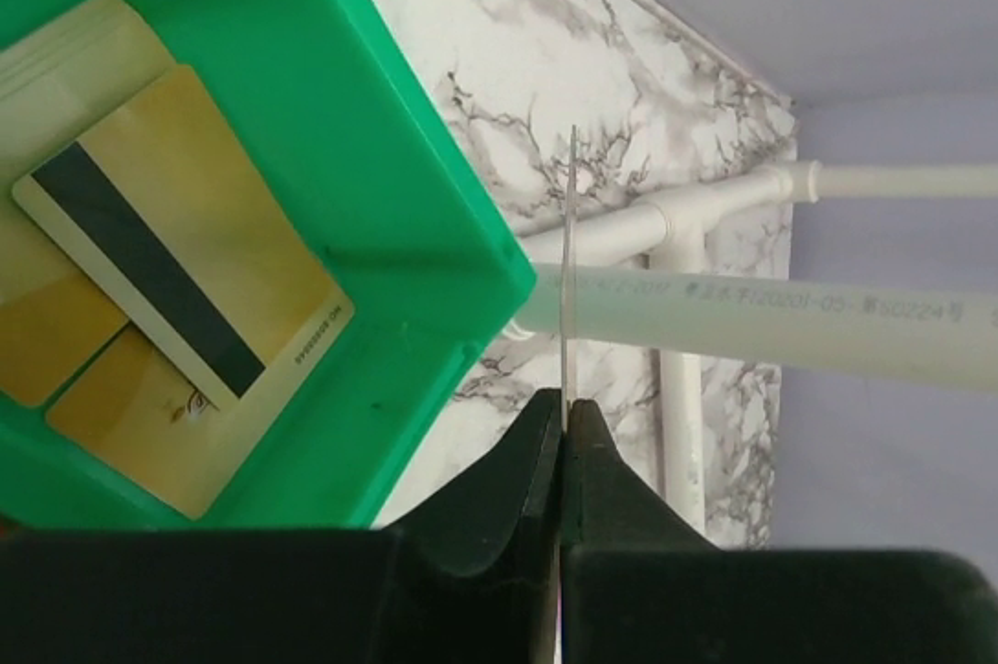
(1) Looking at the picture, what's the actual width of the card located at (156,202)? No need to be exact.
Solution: 6 cm.
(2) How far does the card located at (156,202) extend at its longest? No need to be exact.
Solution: 8 cm.
